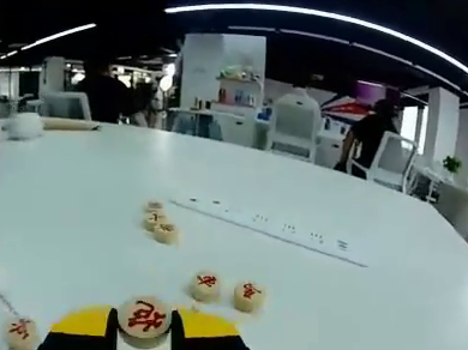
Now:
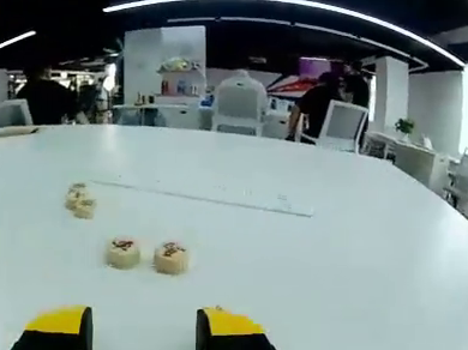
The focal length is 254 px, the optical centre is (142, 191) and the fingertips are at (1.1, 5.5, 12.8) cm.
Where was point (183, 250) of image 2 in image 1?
[259, 291]
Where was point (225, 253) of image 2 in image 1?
[290, 297]
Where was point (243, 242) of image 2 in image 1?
[305, 287]
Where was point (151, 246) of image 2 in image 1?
[231, 283]
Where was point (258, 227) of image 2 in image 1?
[317, 271]
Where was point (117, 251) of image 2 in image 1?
[202, 287]
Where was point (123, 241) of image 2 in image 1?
[207, 276]
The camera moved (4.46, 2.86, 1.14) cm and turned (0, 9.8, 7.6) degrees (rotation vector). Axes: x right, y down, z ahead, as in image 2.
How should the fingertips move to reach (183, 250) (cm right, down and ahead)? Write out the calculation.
In image 1: (259, 291)
Lens distortion: too large to triangulate
Depth ≈ 18.4 cm
Right of the camera = (x - centre x) × depth / focal length = (183 - 142) × 18.4 / 254 = 3.0 cm
Down from the camera = (y - centre y) × depth / focal length = (250 - 191) × 18.4 / 254 = 4.3 cm
Offset = (right, down, depth) - fingertips = (3.0, 4.3, 18.4) - (1.1, 5.5, 12.8) = (1.9, -1.2, 5.6) cm
Is that point where the fingertips would close? no
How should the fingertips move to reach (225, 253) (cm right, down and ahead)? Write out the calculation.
In image 1: (290, 297)
Lens distortion: too large to triangulate
Depth ≈ 19.7 cm
Right of the camera ≈ 6.8 cm
Down from the camera ≈ 5.1 cm
Offset = (right, down, depth) - fingertips = (6.8, 5.1, 19.7) - (1.1, 5.5, 12.8) = (5.7, -0.4, 6.9) cm
Is that point where the fingertips would close? no
